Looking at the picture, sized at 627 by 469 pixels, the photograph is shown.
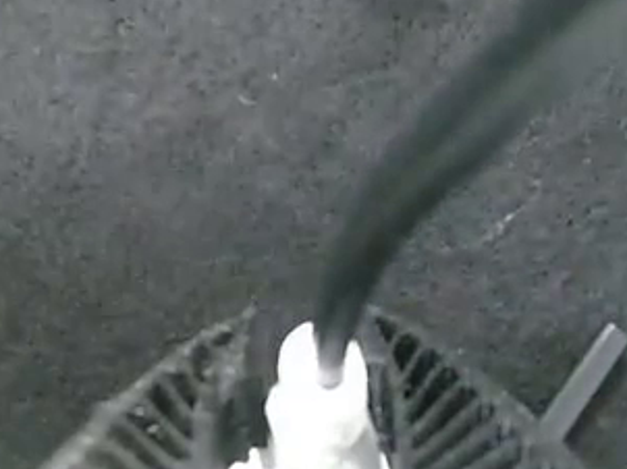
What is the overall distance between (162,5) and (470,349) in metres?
0.08

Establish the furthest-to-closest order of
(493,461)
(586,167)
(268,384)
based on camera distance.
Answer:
1. (586,167)
2. (268,384)
3. (493,461)

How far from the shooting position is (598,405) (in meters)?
0.15

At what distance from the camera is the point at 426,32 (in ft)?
0.52

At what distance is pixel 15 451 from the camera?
0.522 feet

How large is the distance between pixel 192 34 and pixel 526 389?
3.26 inches

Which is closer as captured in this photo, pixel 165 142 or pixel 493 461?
pixel 493 461

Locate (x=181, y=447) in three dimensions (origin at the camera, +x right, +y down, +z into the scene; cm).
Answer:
(-1.4, 2.3, 10.3)

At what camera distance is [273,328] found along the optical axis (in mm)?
155

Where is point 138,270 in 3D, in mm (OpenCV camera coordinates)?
(-29, 6, 160)

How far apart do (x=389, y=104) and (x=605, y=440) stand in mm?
65

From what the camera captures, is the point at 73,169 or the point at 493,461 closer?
the point at 493,461

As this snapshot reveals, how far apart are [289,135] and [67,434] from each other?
2.41 inches

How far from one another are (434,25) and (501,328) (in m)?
0.05

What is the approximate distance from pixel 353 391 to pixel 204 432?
0.072 feet

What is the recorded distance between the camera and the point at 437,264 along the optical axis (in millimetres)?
153

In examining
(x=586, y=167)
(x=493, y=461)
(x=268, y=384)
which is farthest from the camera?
(x=586, y=167)

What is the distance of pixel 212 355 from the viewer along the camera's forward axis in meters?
0.12

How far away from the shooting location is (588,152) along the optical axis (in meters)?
0.15

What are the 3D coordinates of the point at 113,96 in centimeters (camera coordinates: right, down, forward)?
(-3.5, -2.4, 16.6)

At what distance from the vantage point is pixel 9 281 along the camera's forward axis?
0.16 metres

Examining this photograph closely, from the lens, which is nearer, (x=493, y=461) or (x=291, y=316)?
(x=493, y=461)

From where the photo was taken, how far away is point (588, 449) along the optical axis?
0.480ft
